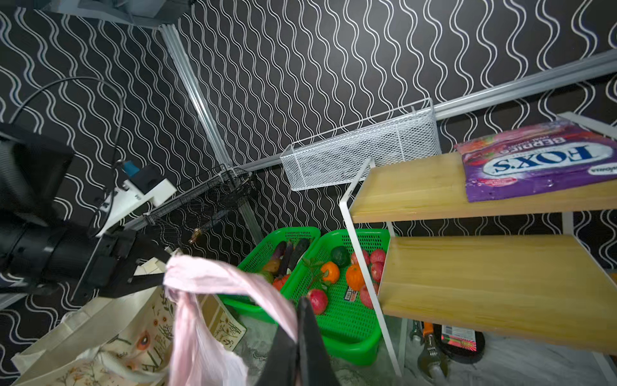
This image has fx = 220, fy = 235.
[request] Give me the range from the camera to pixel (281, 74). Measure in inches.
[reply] 27.2 in.
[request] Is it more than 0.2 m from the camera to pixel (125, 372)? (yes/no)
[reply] Yes.
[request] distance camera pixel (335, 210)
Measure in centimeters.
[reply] 78.5 cm.
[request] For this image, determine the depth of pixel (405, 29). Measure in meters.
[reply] 0.489 m.
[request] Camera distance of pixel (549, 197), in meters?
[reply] 0.216 m.
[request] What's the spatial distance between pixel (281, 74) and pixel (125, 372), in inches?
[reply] 29.5 in.
